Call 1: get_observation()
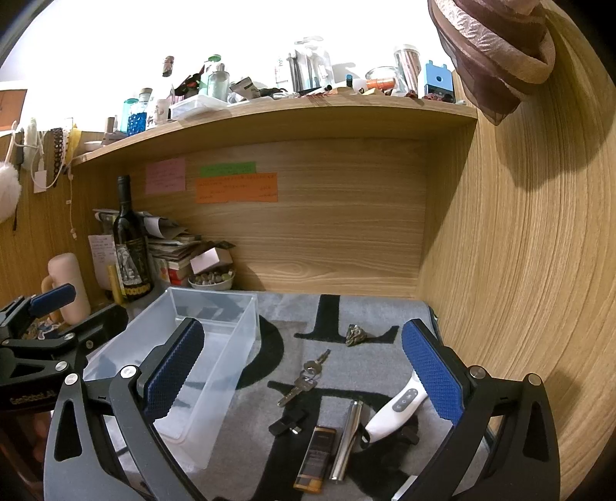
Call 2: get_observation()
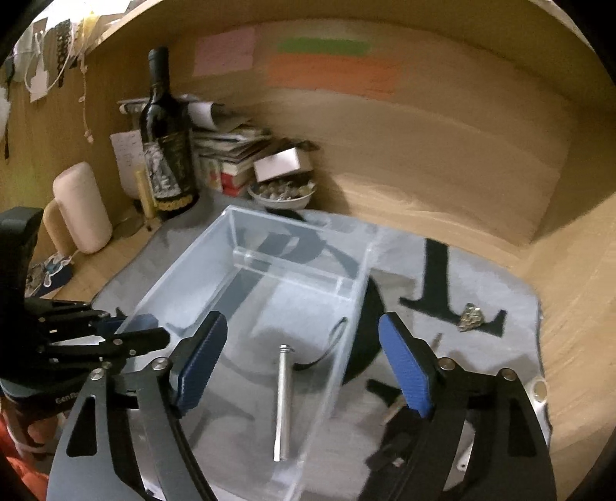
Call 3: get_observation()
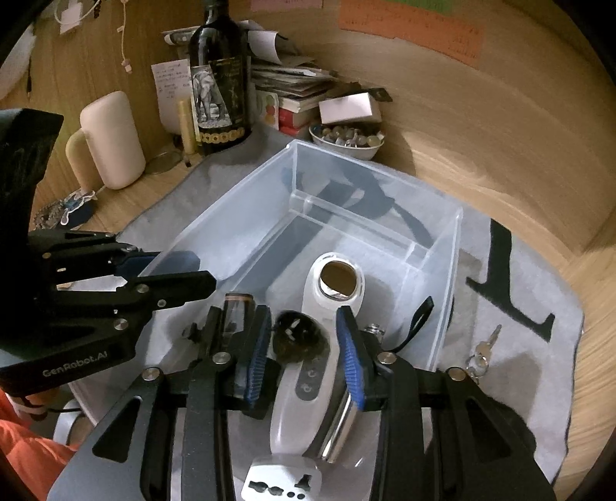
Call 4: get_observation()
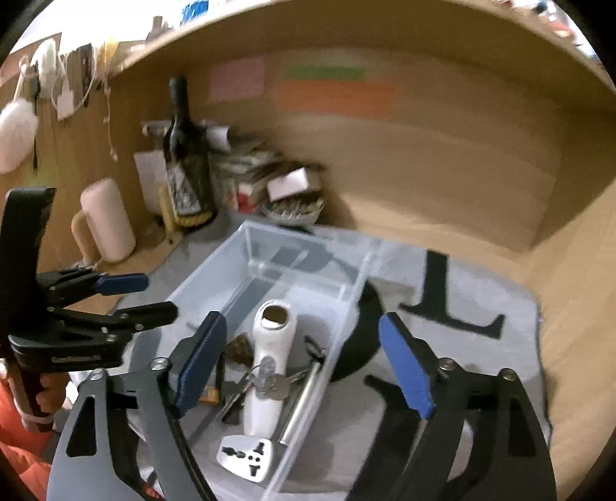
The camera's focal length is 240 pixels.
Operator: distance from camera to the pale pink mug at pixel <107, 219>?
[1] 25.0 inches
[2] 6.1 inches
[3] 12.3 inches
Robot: [3] 12.3 inches
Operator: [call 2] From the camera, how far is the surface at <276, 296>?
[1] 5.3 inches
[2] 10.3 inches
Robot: [2] 10.3 inches
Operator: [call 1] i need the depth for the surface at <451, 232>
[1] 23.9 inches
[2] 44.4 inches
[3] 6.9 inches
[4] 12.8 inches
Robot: [4] 12.8 inches
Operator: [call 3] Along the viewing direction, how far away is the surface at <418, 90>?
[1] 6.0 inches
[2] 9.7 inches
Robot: [2] 9.7 inches
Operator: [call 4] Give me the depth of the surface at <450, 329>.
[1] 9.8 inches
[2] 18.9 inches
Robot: [1] 9.8 inches
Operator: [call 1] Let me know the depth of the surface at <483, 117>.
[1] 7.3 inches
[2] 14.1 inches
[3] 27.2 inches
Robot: [1] 7.3 inches
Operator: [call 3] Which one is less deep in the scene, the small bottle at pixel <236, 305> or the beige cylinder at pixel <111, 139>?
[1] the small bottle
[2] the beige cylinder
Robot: [1] the small bottle
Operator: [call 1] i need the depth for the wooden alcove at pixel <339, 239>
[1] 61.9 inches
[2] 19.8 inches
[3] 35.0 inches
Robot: [2] 19.8 inches
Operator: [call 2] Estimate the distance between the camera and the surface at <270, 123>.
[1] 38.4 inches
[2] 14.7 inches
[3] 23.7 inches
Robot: [2] 14.7 inches
